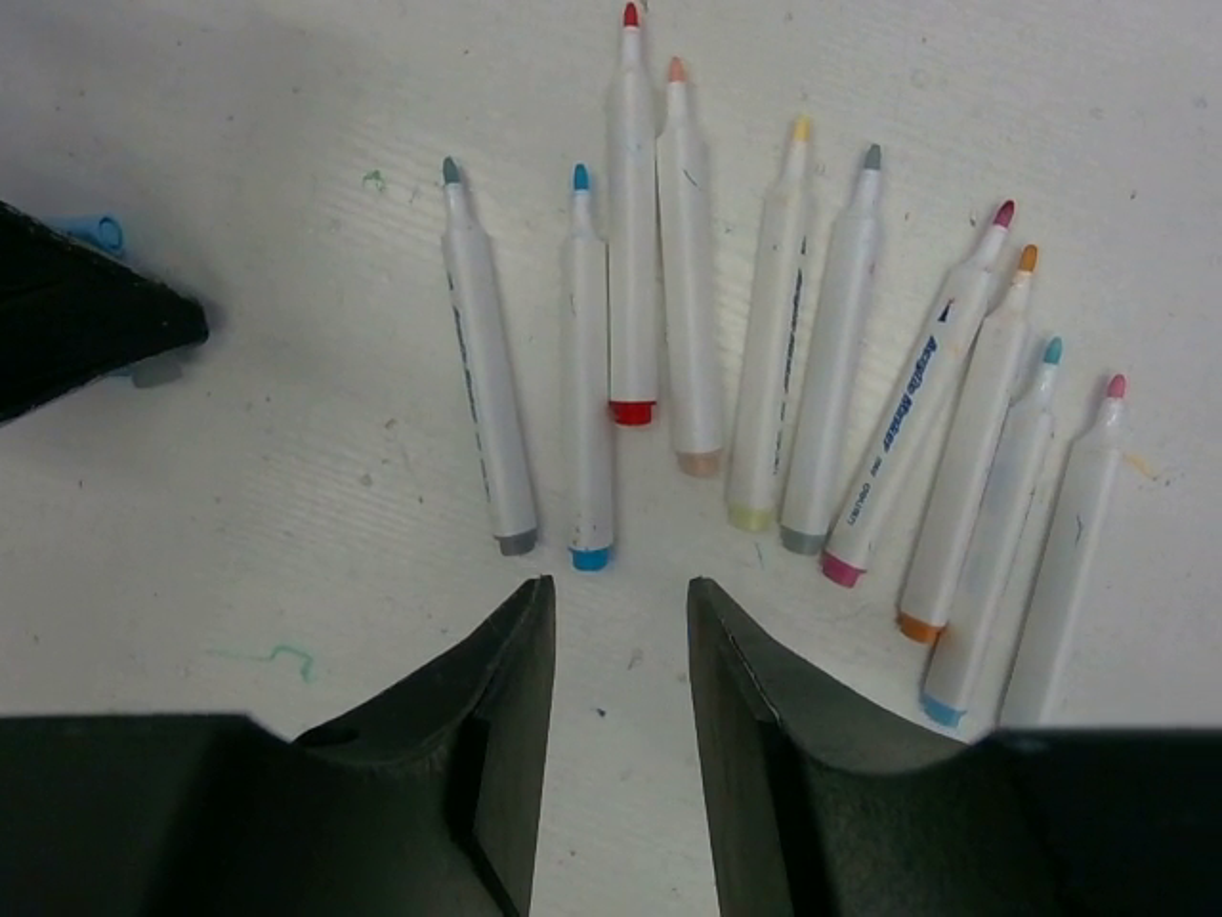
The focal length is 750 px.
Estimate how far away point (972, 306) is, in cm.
19.8
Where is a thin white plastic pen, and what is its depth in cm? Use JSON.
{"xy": [846, 287], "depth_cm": 20.0}
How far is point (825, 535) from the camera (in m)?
0.216
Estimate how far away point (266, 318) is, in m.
0.220
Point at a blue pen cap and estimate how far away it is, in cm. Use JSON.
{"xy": [587, 562], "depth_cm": 21.7}
